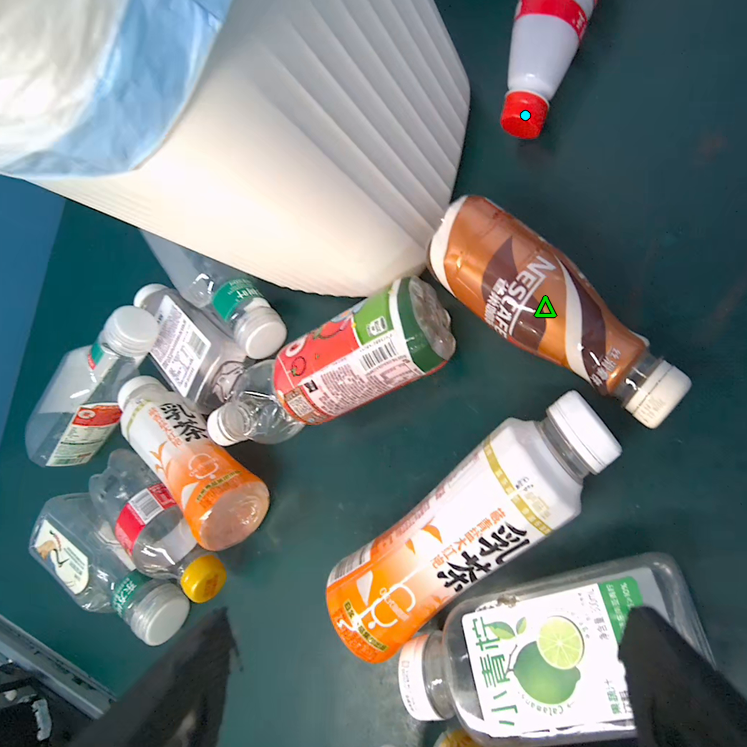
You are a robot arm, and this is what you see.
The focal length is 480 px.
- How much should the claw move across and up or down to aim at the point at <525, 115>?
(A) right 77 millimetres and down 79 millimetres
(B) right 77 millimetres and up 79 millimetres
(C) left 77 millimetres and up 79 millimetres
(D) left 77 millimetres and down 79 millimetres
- B
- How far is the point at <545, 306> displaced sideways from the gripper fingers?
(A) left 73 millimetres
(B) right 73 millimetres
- B
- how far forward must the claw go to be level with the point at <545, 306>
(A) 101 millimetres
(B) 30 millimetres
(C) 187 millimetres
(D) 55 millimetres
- C
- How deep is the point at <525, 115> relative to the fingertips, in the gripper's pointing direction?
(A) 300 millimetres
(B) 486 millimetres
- A
